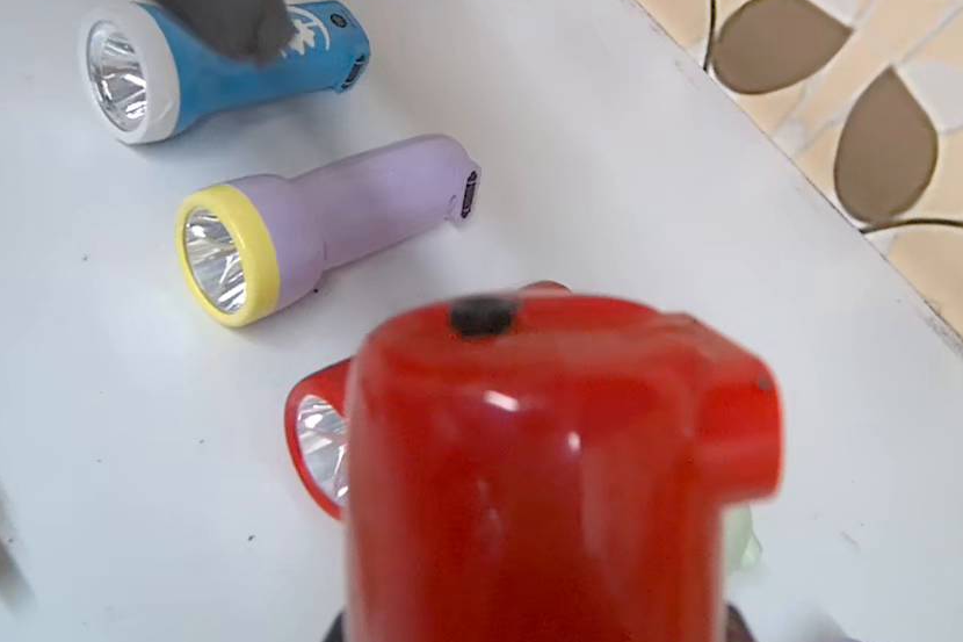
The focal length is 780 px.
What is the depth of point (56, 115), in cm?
29.5
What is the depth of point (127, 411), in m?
0.243
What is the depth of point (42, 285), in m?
0.254
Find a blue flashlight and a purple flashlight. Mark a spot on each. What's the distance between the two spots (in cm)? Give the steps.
Blue flashlight: pixel (158, 79), depth ≈ 28.4 cm
Purple flashlight: pixel (266, 229), depth ≈ 26.5 cm
Difference across the image ≈ 6.9 cm
Depth difference = 28.4 - 26.5 = 1.9 cm
Straight-line distance = sqrt(difference across the image^2 + depth difference^2) = sqrt(6.9^2 + 1.9^2) = 7.2 cm
